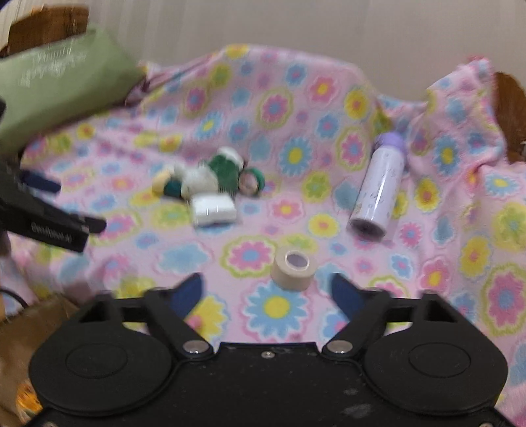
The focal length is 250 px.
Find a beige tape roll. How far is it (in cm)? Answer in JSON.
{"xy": [293, 270], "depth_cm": 25.2}
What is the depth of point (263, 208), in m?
0.40
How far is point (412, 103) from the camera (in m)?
0.40
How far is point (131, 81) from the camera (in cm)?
48.5
